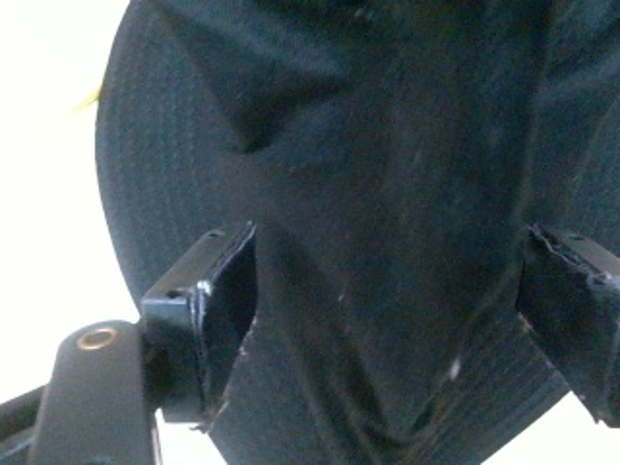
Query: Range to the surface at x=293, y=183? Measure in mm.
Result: ~161 millimetres
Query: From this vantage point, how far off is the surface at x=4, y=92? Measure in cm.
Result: ~20 centimetres
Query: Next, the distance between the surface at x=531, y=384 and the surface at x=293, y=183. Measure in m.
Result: ~0.12 metres
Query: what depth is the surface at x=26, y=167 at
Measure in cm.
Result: ~19 centimetres
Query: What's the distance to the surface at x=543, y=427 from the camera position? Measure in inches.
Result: ~6 inches
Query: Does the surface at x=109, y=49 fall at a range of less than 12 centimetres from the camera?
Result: nope
